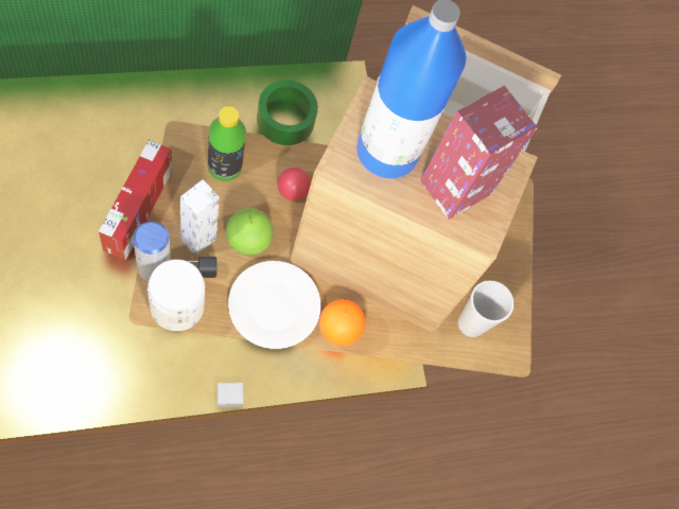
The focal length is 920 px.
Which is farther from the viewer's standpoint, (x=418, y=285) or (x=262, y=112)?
(x=262, y=112)

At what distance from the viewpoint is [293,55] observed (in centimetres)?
186.1

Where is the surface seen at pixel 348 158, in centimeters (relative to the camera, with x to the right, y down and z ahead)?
(1.2, -13.0, 124.8)

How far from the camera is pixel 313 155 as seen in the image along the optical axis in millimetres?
1617

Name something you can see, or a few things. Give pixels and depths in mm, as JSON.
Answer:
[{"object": "box", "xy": [136, 199], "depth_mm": 1447}, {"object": "bottle", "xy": [226, 145], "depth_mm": 1460}, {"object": "jar", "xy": [176, 295], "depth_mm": 1373}, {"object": "block", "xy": [229, 395], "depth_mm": 1413}]

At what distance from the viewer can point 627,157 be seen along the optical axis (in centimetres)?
256.4

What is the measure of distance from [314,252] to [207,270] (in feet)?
0.574

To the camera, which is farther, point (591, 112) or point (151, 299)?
point (591, 112)

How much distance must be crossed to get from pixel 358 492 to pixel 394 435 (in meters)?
0.160

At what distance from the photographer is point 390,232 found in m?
1.283

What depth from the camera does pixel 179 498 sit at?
6.728ft

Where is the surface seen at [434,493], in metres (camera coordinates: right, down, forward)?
(0.220, 0.555, 2.140)

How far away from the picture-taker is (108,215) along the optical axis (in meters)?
1.431

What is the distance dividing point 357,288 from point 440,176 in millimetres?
365

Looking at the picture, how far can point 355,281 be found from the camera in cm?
148.3

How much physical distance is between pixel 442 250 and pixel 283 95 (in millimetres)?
519

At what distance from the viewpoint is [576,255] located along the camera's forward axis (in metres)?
2.427

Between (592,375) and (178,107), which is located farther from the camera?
(592,375)
